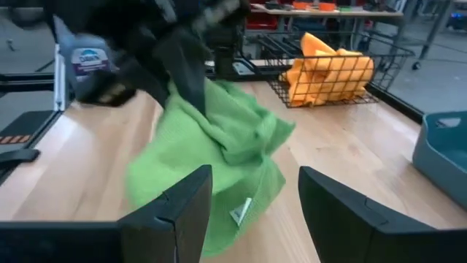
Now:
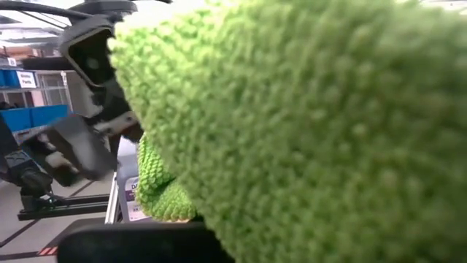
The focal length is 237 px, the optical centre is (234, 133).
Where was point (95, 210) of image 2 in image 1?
[41, 88]
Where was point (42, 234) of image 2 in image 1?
out of view
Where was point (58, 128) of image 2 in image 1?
out of view
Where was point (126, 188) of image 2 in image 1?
[73, 60]
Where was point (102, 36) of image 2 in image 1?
out of view
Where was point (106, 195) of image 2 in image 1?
[50, 74]
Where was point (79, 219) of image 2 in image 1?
[30, 111]
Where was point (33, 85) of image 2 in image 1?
out of view
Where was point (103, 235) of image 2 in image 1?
on the gripper
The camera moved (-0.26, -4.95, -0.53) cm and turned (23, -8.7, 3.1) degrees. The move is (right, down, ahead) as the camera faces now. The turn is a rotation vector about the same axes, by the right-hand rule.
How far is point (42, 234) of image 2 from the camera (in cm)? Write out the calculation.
In image 1: out of view, so can't triangulate
Estimated depth ≈ 203.2 cm
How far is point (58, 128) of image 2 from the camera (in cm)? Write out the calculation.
In image 1: out of view, so can't triangulate
Estimated depth ≈ 18.3 cm
